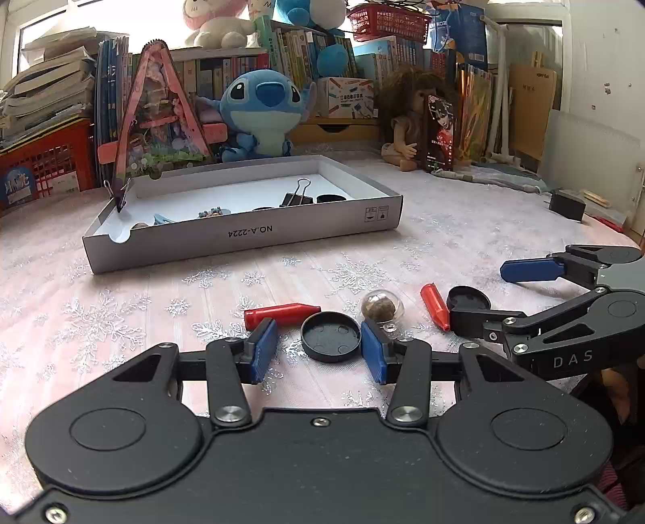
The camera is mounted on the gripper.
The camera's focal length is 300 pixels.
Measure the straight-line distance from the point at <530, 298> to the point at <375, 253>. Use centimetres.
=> 14.2
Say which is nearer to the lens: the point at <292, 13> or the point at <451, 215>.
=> point at <451, 215>
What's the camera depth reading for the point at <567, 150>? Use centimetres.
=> 56.4
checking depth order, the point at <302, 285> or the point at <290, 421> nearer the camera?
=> point at <290, 421>
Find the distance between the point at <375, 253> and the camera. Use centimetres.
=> 25.8
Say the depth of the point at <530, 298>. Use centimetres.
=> 20.1
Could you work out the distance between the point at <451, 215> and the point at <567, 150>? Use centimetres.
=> 58.5
